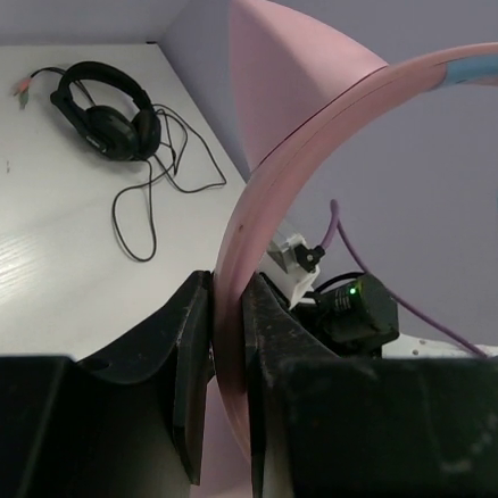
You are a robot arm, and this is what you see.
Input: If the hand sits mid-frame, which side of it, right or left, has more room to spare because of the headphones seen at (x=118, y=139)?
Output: right
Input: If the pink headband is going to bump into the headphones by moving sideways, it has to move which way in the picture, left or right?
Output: left
